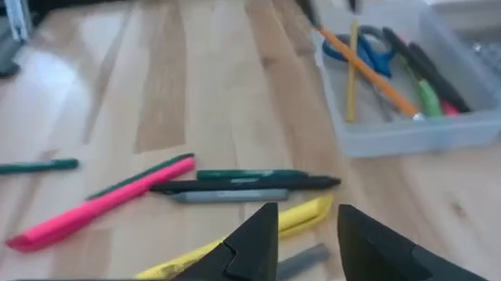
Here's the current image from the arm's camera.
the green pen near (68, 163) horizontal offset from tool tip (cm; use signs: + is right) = -19.2
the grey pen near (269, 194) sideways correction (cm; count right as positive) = -1.8
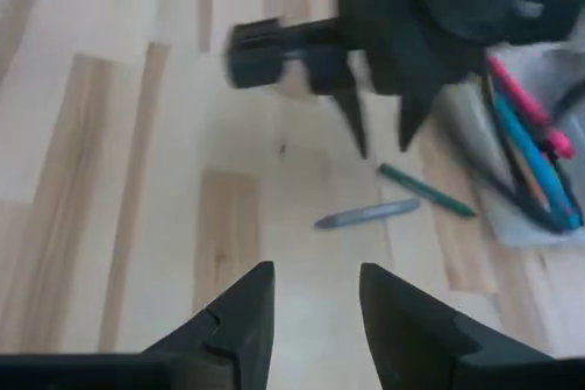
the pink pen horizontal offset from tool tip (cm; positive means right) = 21.2
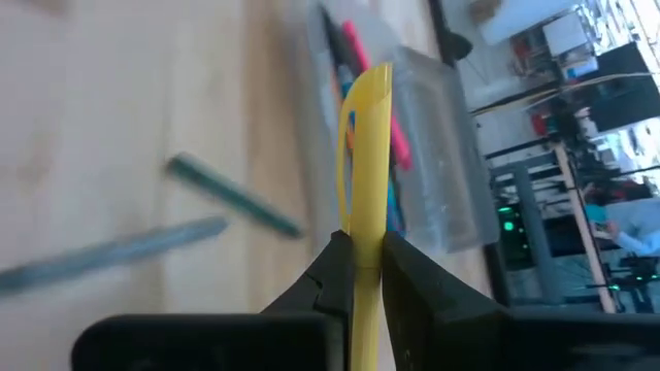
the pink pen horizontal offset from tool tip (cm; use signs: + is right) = 4.5
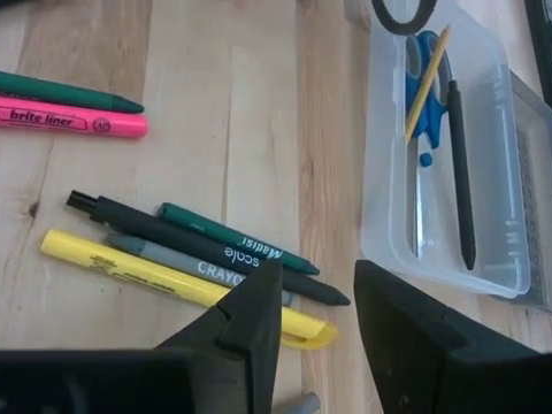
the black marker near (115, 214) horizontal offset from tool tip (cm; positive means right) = -7.6
